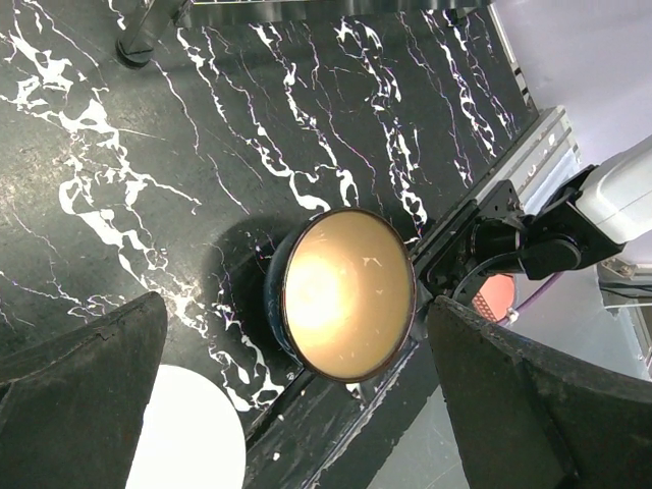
In this picture, how far from the camera is the surface at x=537, y=208 in cm? Answer in JSON.

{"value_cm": 61}

What's the distance to the surface at x=125, y=33 from the camera position in cm? Answer in JSON.

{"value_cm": 29}

What's the z-distance of the surface at x=70, y=369 from the camera in cm? Answer in JSON.

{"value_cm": 8}

Camera distance of the surface at x=119, y=58 in cm? Answer in JSON.

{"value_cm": 28}

Distance between the surface at x=125, y=33 and the surface at x=119, y=58 please
Measure in cm. Answer in JSON.

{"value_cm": 2}

how far away is the surface at x=111, y=426 from the surface at x=593, y=427
Measure in cm. Answer in JSON.

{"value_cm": 10}

Looking at this photo, what's the depth of the surface at x=111, y=426 in cm? Answer in JSON.

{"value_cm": 10}

What distance is the surface at x=593, y=427 from the camera at in cm? Answer in JSON.

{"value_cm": 7}

